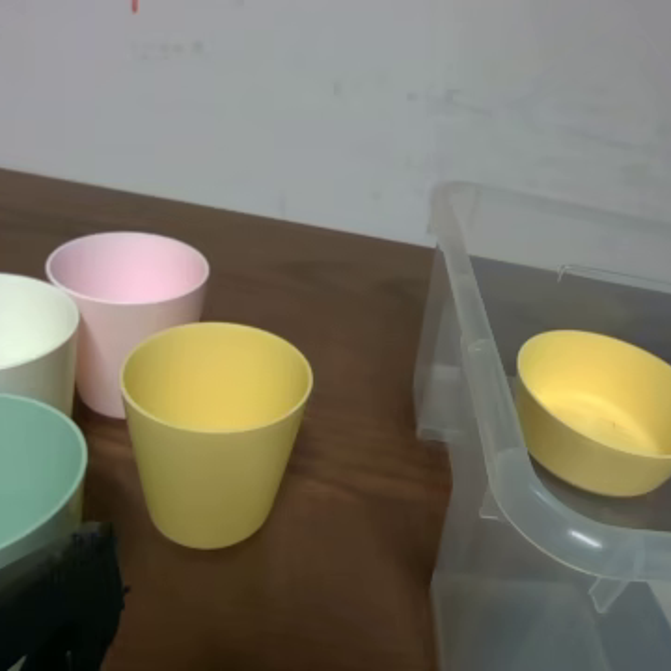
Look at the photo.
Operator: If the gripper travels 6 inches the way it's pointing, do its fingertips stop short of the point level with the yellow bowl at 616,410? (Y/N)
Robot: Y
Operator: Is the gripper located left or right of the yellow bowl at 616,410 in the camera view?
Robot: Left
